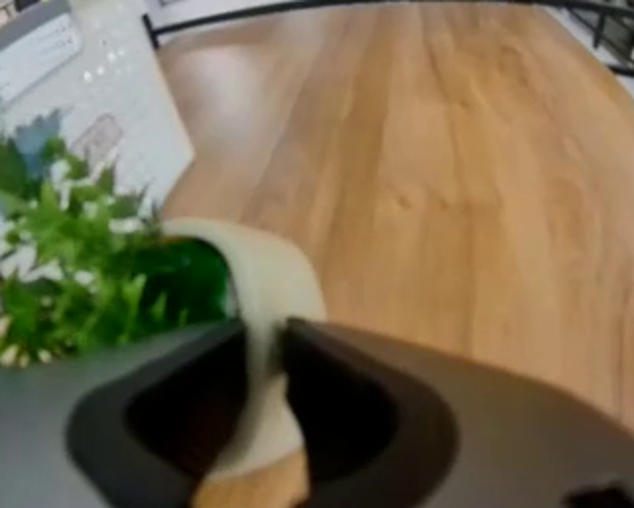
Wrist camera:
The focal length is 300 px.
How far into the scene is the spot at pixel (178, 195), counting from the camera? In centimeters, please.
About 29.9cm from the camera.
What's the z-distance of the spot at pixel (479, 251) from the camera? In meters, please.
I'd estimate 0.223m.
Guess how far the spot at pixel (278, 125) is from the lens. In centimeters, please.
About 34.2cm from the camera.
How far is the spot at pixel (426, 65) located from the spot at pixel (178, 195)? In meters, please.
roughly 0.391m
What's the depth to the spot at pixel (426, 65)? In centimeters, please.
Approximately 37.2cm.
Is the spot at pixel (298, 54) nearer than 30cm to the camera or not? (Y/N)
N
